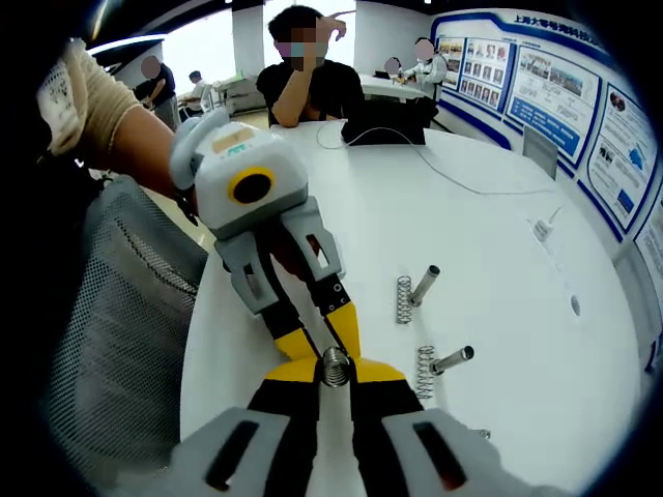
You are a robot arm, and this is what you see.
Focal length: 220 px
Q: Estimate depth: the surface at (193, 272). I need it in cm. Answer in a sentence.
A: The surface at (193, 272) has a depth from the camera of 24.4 centimetres.
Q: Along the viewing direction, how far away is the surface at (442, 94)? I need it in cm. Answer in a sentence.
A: The surface at (442, 94) is at a depth of 264.8 centimetres.
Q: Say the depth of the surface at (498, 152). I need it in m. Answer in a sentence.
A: The surface at (498, 152) is at a depth of 0.590 metres.
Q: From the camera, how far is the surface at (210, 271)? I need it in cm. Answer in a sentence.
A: The camera sees the surface at (210, 271) at a depth of 24.1 centimetres.
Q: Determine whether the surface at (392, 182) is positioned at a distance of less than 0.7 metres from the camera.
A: Yes.
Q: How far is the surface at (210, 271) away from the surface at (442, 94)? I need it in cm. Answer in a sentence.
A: The distance from the surface at (210, 271) to the surface at (442, 94) is 417.7 centimetres.
